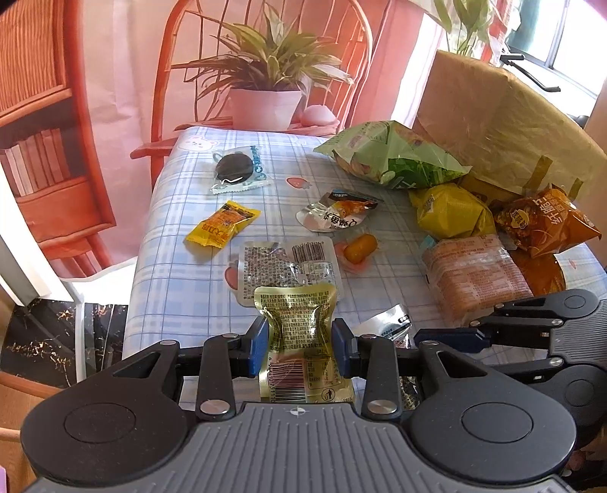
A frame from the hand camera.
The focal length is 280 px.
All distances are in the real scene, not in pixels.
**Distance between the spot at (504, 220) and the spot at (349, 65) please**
Approx. 40.7cm.

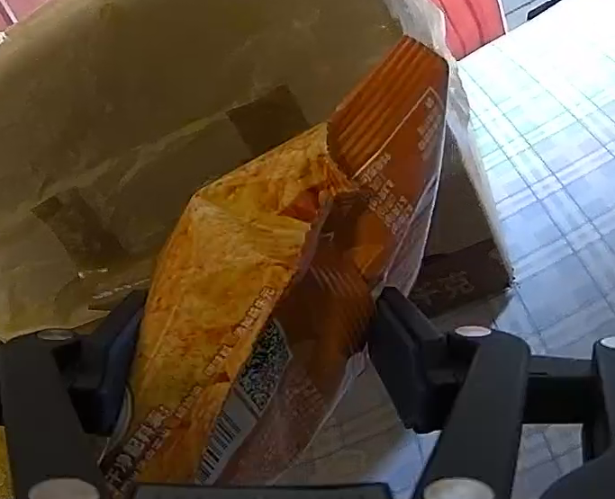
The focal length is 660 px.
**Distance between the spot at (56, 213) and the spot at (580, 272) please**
Approx. 24.9cm.

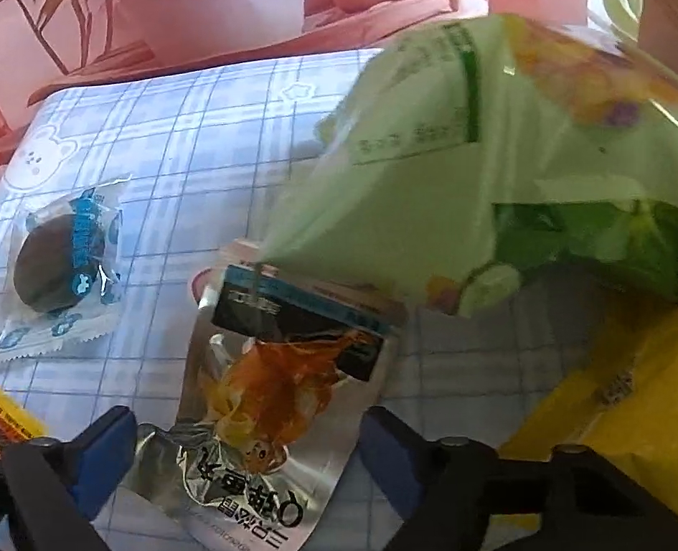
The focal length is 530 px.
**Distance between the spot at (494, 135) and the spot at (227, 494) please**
Approx. 12.5cm.

